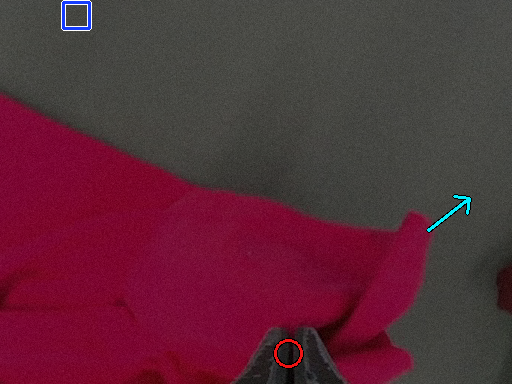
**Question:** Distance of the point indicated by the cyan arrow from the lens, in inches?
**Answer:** 13.9 in

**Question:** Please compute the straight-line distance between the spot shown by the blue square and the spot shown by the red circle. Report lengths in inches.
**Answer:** 10.4 in

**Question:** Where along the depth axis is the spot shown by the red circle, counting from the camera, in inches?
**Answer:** 4.8 in

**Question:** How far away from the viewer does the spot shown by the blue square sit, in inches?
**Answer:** 13.0 in

